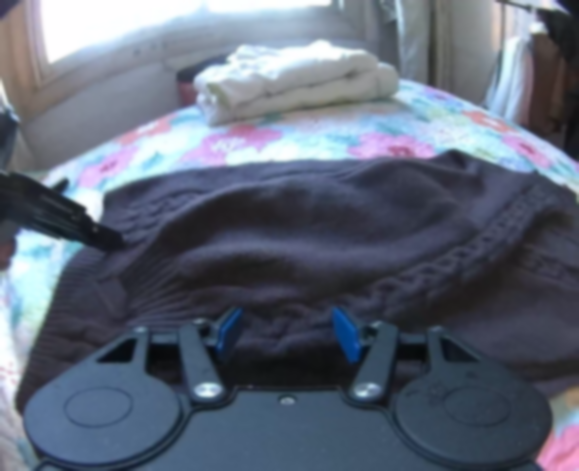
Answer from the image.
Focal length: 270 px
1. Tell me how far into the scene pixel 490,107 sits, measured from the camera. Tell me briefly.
Maybe 778 mm.
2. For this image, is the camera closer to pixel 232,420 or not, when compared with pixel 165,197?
yes
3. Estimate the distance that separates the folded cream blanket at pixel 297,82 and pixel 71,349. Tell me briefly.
Roughly 574 mm.
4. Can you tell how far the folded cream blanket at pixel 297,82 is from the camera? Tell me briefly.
Looks like 479 mm.
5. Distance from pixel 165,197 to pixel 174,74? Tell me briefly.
Approximately 820 mm.
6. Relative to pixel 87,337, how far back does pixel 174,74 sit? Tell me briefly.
Estimated 625 mm.
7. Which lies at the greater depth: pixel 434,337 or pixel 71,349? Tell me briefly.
Probably pixel 71,349.
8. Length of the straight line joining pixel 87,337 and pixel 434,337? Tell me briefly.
Around 242 mm, point to point.
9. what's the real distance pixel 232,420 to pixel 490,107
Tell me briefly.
roughly 1321 mm
